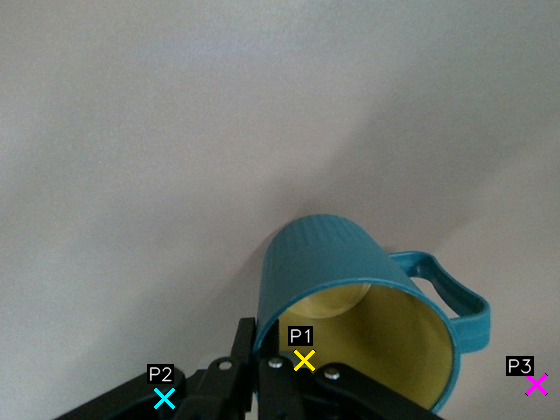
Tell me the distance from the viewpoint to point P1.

Point P1 appears at a camera distance of 14 centimetres.

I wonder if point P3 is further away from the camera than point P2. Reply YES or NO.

YES

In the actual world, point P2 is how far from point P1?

Measured point to point, point P2 and point P1 are 6 centimetres apart.

